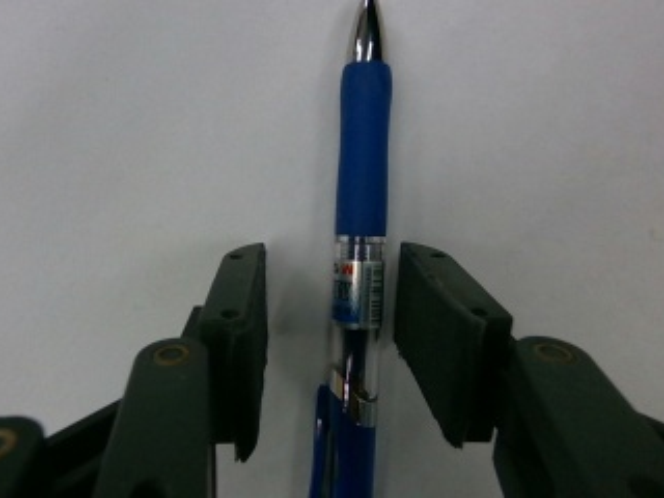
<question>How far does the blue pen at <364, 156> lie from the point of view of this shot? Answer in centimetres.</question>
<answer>10.3</answer>
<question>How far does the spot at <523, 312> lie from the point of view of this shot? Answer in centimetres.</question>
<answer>11.5</answer>
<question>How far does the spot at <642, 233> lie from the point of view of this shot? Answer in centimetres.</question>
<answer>11.6</answer>
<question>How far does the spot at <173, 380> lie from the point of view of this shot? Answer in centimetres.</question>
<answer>5.9</answer>
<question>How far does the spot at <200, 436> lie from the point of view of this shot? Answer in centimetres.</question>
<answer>5.0</answer>
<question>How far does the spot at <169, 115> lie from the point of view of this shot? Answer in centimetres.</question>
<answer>11.1</answer>
